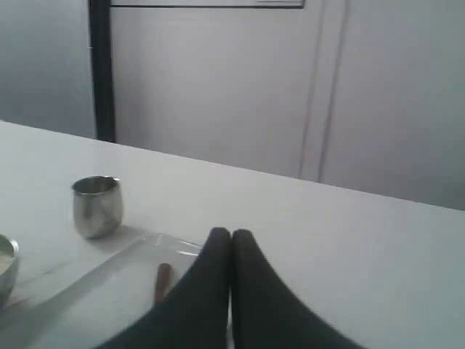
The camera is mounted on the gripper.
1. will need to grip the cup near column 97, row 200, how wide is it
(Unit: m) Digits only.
0.068
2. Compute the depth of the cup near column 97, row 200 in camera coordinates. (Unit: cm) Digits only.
50.9
